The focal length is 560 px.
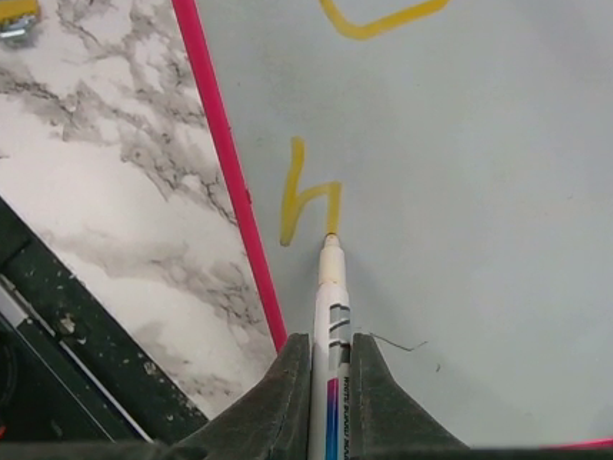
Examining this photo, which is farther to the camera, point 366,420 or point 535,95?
point 535,95

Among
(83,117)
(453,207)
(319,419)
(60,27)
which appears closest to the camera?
(319,419)

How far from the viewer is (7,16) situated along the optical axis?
426mm

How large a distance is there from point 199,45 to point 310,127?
0.036 metres

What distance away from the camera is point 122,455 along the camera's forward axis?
0.035 m

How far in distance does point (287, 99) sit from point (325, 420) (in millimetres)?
89

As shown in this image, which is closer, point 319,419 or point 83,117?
point 319,419

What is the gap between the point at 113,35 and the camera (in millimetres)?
421

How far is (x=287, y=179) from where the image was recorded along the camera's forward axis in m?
0.173

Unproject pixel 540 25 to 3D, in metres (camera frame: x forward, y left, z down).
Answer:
(0.149, -0.063, -0.055)

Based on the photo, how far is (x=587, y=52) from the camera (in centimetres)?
15.2

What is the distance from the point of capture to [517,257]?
18.8 cm

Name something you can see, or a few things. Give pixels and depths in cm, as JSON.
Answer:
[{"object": "whiteboard", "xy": [585, 216], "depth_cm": 18.0}, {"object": "marker", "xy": [332, 280], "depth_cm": 16.4}]

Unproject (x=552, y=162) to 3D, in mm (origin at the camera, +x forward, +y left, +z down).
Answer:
(170, -76, -21)

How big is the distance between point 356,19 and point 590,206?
3.82 inches

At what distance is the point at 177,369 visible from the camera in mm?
311

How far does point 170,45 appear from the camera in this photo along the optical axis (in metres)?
0.409
